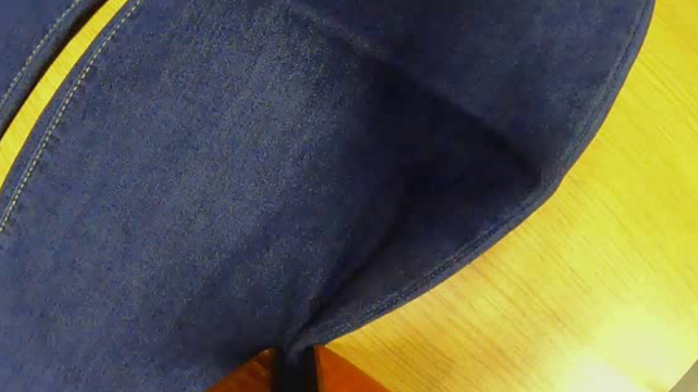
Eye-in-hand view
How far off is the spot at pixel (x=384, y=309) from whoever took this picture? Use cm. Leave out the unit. 13.4
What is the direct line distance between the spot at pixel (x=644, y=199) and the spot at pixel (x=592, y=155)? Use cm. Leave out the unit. 3.4
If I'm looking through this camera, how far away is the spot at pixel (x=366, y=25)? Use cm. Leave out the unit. 13.9
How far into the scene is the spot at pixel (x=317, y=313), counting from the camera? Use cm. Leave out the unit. 13.4
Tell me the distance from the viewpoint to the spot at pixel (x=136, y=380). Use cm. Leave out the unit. 13.4
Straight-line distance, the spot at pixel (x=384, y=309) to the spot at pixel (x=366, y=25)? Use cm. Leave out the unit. 11.7
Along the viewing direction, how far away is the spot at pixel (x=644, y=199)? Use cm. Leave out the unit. 13.4
